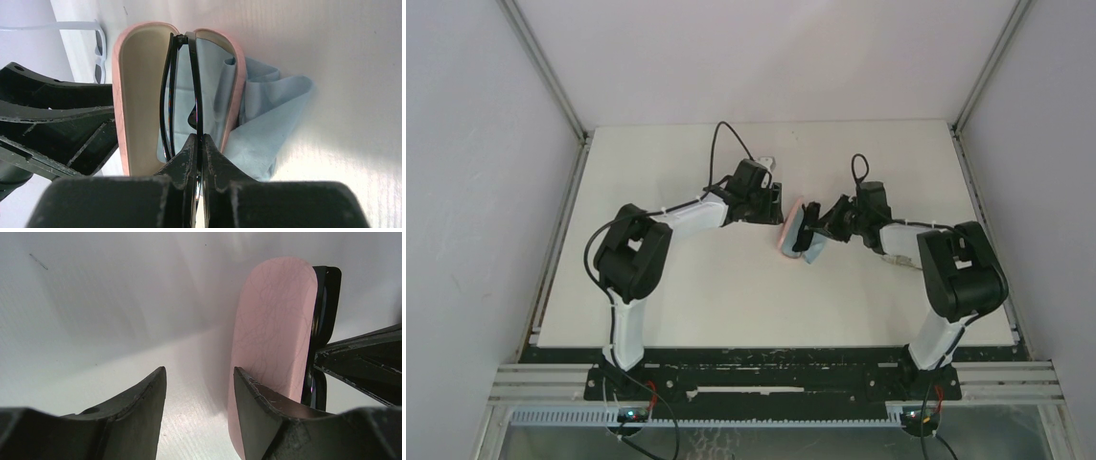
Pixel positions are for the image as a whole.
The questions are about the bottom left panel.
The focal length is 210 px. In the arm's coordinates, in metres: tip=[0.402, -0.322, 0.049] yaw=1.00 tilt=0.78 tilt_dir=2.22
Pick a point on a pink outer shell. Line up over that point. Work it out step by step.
Pink outer shell: at (275, 322)
Going straight down, the gripper lands at: (187, 360)
Offset right in the image ≈ 0.038 m
Offset up in the image ≈ 0.036 m
Image right, in the arm's axes = (cos(yaw), sin(yaw)) = (cos(1.00), sin(1.00)) = (0.540, 0.841)
Image up, in the arm's axes = (-sin(yaw), cos(yaw)) = (-0.841, 0.540)
Move = offset right × image right + offset up × image up = 0.038 × (0.540, 0.841) + 0.036 × (-0.841, 0.540) = (-0.010, 0.051) m
Target = tip + move = (0.402, -0.322) + (-0.010, 0.051) = (0.392, -0.271) m
Distance to move = √((-0.010)² + 0.051²) = 0.052 m
Lined up before the move (within 0.02 m)? 0.052 ≥ 0.02, so no
